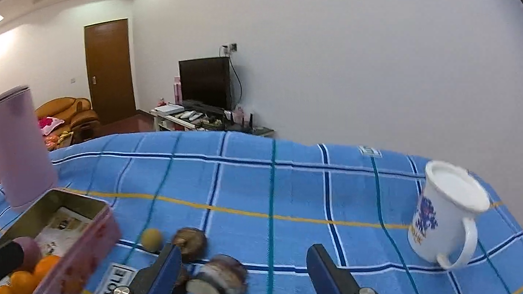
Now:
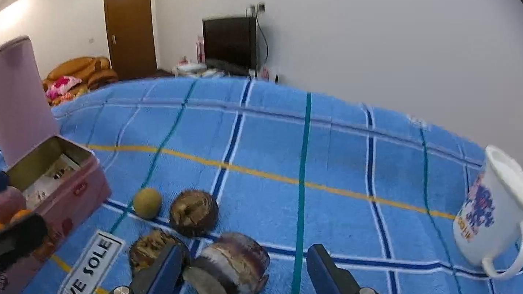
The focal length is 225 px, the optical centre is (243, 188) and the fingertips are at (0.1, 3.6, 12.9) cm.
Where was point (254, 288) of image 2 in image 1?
[239, 293]
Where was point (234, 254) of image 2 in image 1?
[222, 269]
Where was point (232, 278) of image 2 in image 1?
[222, 285]
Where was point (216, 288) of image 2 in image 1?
[212, 293]
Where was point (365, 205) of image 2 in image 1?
[325, 227]
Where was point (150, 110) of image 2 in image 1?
[143, 161]
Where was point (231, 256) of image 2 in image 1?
[220, 270]
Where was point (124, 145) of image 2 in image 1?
[124, 193]
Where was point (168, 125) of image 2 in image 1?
[160, 175]
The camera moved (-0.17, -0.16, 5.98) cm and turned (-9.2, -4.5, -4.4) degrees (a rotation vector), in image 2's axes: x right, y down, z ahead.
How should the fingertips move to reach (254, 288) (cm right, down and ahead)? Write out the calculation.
Same point in image 1: (239, 293)
Lens distortion: small
Corrected for the turn = (239, 293) rotated by (9.2, 4.5, 4.4) degrees = (250, 252)
Disparity in y = 252 - 288 = -36 px
Pixels from centre = 252 - 188 = 64 px
Depth = (focal length × move down - pixels from centre × move ahead) / disparity = (225 × (-0.16) - 64 × 5.98) / (-36) = (-36 - 382.72) / (-36) = -418.72 / (-36) = 11.6 cm
Right of the camera ≈ 0.7 cm
Down from the camera ≈ 5.5 cm
Offset = (right, down, depth) - fingertips = (0.7, 5.5, 11.6) - (0.1, 3.6, 12.9) = (0.6, 1.9, -1.3) cm
Between the fingers? maybe
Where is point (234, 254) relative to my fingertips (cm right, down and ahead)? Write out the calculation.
Same point in image 1: (222, 269)
Lens distortion: small
Corrected for the turn = (222, 269) rotated by (9.2, 4.5, 4.4) degrees = (236, 229)
Disparity in y = 229 - 254 = -25 px
Pixels from centre = 229 - 188 = 41 px
Depth = (focal length × move down - pixels from centre × move ahead) / disparity = (225 × (-0.16) - 41 × 5.98) / (-25) = (-36 - 245.18) / (-25) = -281.18 / (-25) = 11.2 cm
Right of the camera = (x - centre x) × depth / focal length = (234 - 243) × 11.2 / 225 = -0.4 cm
Down from the camera = (y - centre y) × depth / focal length = (254 - 188) × 11.2 / 225 = 3.3 cm
Offset = (right, down, depth) - fingertips = (-0.4, 3.3, 11.2) - (0.1, 3.6, 12.9) = (-0.5, -0.3, -1.7) cm
Between the fingers? yes
